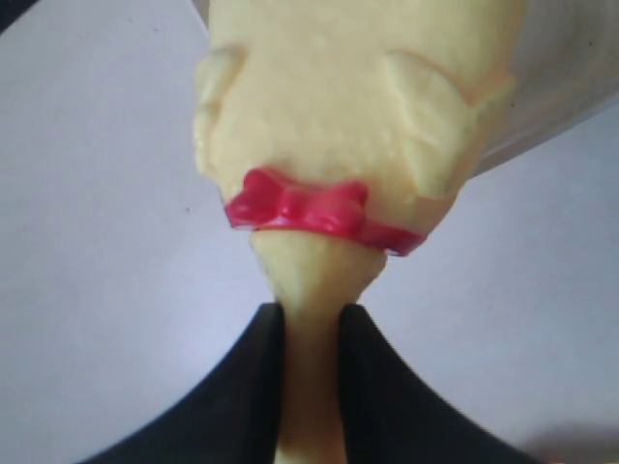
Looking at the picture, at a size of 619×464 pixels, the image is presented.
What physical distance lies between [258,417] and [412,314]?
24.7cm

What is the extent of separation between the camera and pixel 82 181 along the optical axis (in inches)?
15.25

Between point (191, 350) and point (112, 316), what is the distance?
0.075 meters

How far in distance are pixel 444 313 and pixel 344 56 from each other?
229 mm

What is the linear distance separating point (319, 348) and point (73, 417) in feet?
1.289

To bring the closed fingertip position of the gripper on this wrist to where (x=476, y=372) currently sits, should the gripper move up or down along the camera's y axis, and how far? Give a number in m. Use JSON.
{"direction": "down", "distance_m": 0.068}

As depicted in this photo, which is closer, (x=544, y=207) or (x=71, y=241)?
(x=544, y=207)

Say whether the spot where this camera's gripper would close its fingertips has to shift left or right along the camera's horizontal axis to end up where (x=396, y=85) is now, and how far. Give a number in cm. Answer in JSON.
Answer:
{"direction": "right", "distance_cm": 1.8}

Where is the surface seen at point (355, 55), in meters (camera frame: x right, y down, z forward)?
(0.011, -0.035, 0.107)

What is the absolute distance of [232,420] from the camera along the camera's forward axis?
0.069 meters

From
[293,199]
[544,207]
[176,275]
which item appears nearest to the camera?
[293,199]

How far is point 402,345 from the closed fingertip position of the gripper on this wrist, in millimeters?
207

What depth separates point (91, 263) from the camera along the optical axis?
39.0 centimetres

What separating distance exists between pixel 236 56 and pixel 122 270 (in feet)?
1.011

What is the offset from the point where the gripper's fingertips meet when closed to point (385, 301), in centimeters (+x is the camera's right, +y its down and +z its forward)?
(4.9, 2.7, 19.1)

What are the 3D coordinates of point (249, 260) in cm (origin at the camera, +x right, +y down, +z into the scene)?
(-4.2, 3.6, 34.2)

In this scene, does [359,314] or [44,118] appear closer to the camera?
[359,314]

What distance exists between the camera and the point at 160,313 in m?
0.372

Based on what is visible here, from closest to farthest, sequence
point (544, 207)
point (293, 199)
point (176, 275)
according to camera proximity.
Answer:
point (293, 199), point (544, 207), point (176, 275)

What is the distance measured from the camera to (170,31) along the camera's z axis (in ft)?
1.152

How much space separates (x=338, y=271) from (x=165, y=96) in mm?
291

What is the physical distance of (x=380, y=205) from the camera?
0.105 m

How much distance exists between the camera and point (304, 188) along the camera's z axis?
0.106 metres

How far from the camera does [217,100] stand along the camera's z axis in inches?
4.57

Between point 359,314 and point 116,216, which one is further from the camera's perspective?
point 116,216

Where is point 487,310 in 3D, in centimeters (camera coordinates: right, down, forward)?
(10.9, 6.1, 29.0)

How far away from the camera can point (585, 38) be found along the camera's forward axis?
0.852 ft
